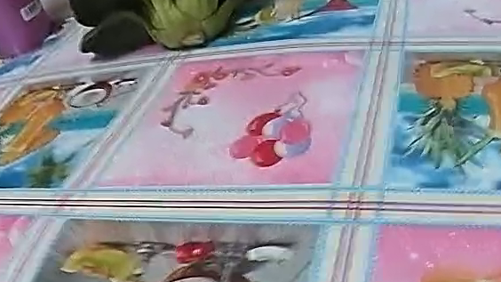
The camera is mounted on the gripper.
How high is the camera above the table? roughly 148 millimetres
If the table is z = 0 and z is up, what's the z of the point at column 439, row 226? roughly 0 millimetres
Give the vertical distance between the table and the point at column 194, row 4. roughly 32 millimetres
